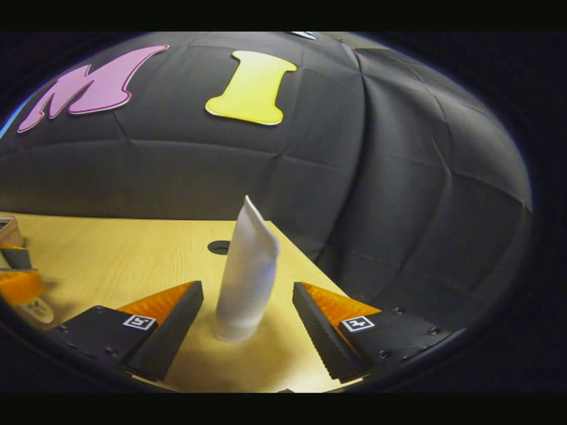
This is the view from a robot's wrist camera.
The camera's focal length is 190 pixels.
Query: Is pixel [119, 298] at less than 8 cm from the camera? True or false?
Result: False
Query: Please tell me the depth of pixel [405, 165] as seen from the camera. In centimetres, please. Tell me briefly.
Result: Roughly 48.2 cm from the viewpoint.
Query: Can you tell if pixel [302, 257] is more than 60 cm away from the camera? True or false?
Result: False
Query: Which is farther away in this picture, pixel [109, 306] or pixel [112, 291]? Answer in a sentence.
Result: Pixel [112, 291] is the more distant one.
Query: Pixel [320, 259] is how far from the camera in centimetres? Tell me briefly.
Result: 68.8 cm.
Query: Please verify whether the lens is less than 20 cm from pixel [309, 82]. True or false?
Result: False
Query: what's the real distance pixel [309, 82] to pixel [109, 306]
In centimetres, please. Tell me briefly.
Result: Somewhere around 64.4 cm.
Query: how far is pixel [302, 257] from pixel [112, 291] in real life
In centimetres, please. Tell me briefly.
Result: Estimated: 32.8 cm.
